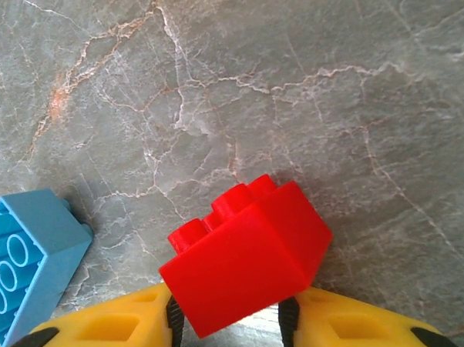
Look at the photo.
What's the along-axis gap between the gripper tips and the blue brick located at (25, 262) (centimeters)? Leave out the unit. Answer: 1.9
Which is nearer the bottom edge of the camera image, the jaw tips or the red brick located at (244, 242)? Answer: the jaw tips
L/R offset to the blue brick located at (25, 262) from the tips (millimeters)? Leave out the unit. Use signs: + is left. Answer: 78
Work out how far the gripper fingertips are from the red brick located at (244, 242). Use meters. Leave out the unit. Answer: 0.037
